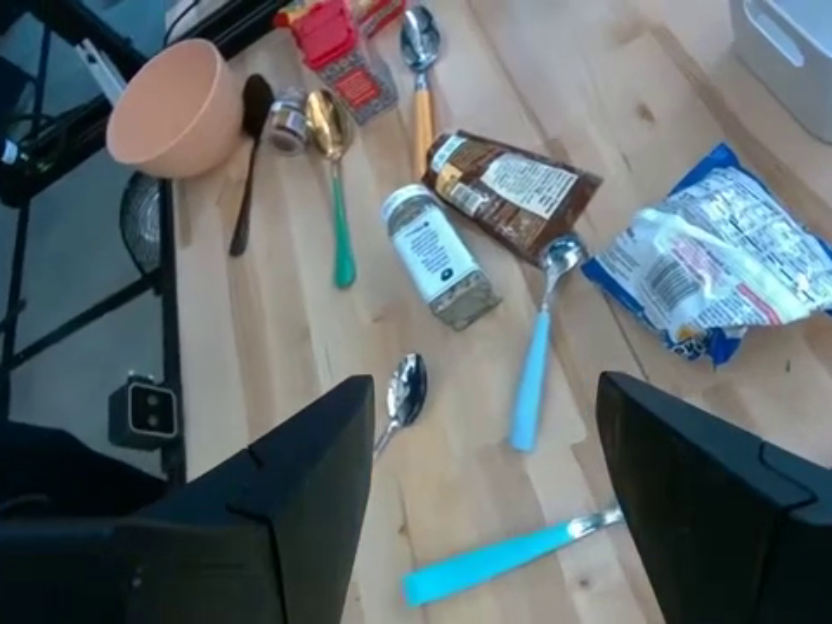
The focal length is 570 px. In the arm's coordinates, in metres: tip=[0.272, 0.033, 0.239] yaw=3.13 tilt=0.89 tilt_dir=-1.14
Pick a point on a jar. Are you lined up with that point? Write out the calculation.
Jar: at (453, 285)
Going straight down, the gripper lands at: (674, 506)
Error right in the image ~ -0.112 m
Error up in the image ~ 0.140 m
Image right, in the arm's axes = (cos(yaw), sin(yaw)) = (cos(3.13), sin(3.13)) = (-1.000, 0.012)
Image up, in the arm's axes = (-sin(yaw), cos(yaw)) = (-0.012, -1.000)
Move = error right * image right + error up * image up = -0.112 * (-1.000, 0.012) + 0.140 * (-0.012, -1.000) = (0.110, -0.141) m
Target = tip + move = (0.272, 0.033) + (0.110, -0.141) = (0.382, -0.108) m
Distance to move = sqrt(0.110**2 + (-0.141)**2) = 0.179 m
Lined up (within 0.02 m)? 0.179 >= 0.02, so no
